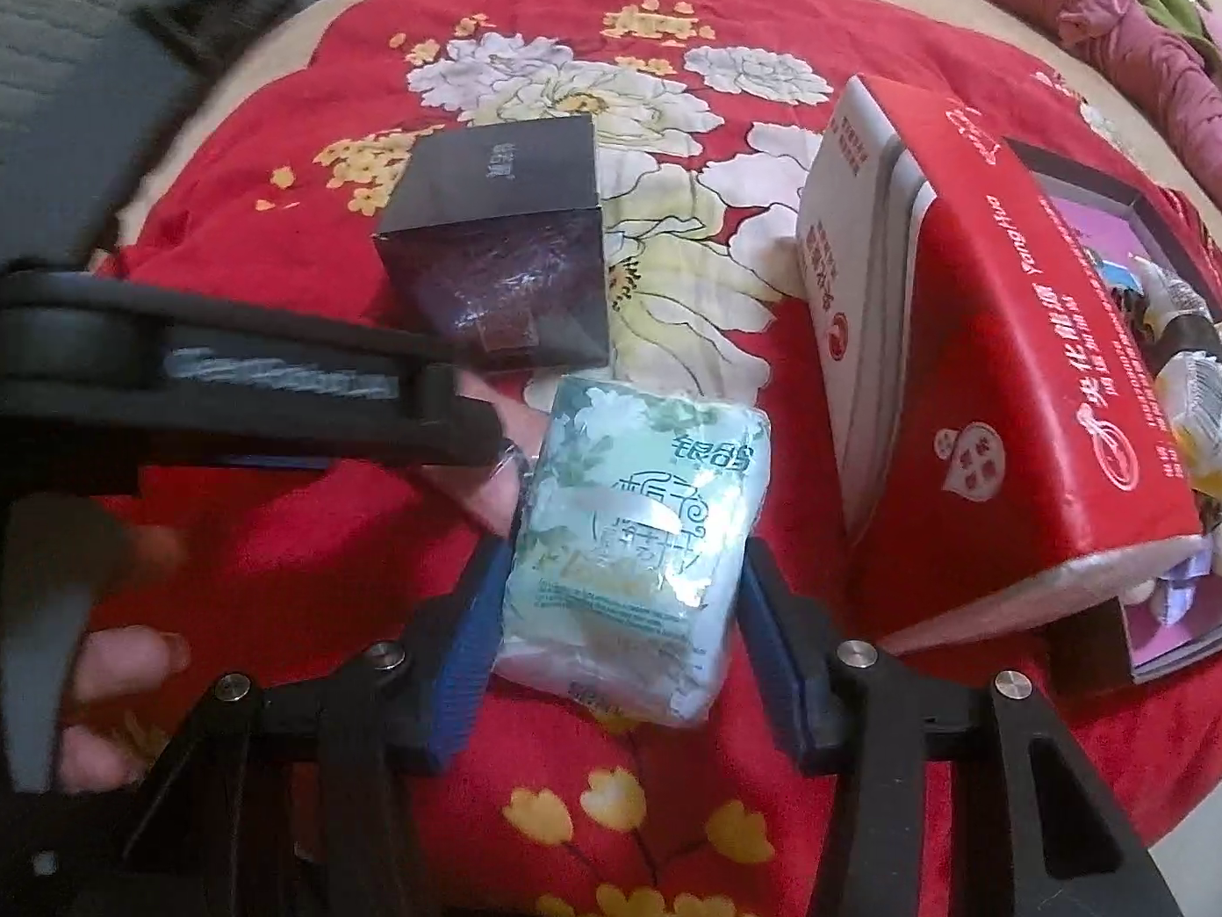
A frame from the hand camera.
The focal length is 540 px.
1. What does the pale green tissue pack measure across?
4.8 cm
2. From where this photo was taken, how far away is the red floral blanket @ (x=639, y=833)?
10.6 cm
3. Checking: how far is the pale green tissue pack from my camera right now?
11.4 cm
